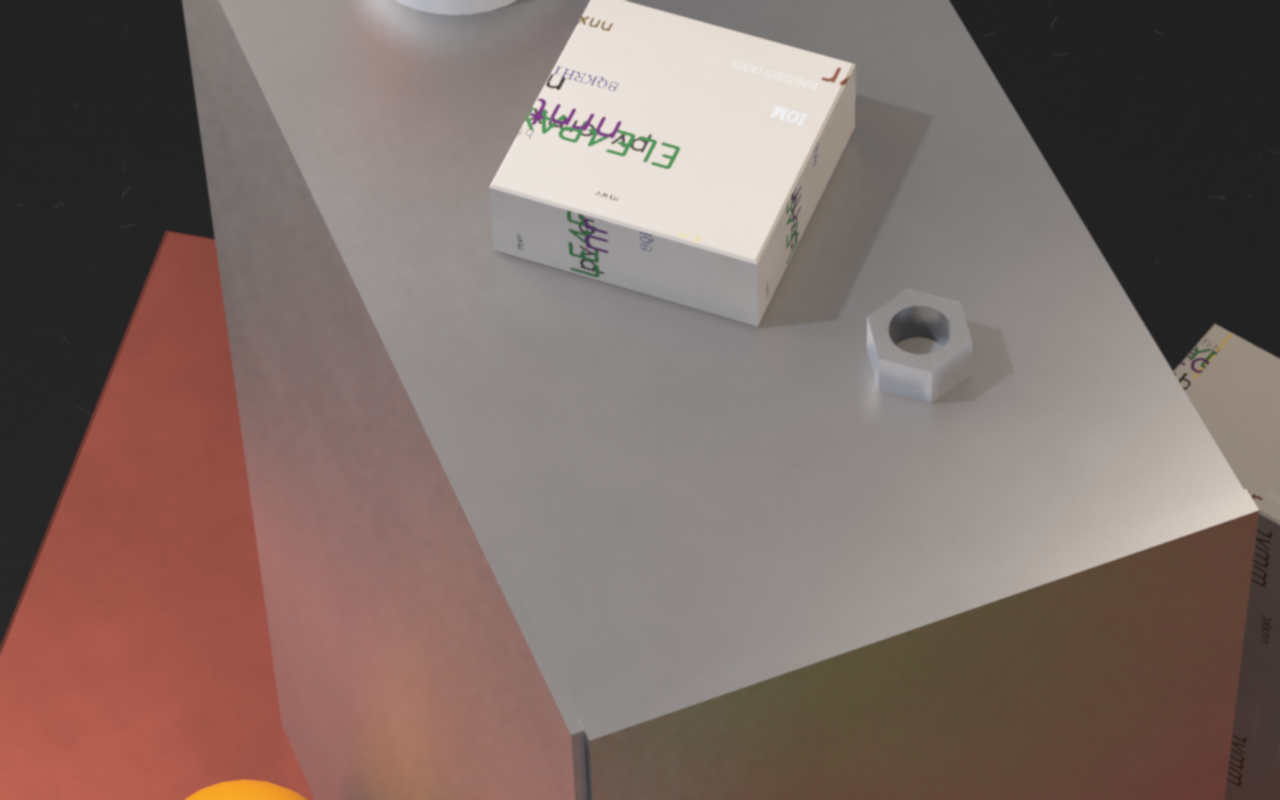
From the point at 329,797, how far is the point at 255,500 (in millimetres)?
120

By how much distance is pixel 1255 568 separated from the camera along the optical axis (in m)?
1.640

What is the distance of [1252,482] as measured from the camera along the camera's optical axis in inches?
63.97

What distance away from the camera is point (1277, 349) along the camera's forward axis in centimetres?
284.5

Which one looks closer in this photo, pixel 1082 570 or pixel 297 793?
pixel 1082 570

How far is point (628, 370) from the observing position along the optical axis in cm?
137.7

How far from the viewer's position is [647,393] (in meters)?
1.372

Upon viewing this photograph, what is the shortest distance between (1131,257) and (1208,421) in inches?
49.40

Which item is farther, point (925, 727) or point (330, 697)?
point (330, 697)

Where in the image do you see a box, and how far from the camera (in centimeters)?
[674, 158], 138.7 centimeters

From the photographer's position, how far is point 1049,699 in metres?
1.372

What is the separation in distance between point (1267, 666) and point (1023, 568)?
361 mm

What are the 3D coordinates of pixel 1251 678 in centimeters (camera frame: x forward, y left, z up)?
(168.5, -20.2, -9.2)

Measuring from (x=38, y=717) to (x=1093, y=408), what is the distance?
0.586 m

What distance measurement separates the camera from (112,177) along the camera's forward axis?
2944mm

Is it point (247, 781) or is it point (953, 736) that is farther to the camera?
point (247, 781)

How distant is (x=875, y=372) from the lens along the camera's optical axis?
4.496 feet

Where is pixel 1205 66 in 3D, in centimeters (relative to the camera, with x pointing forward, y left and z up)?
(297.8, -33.1, 19.5)
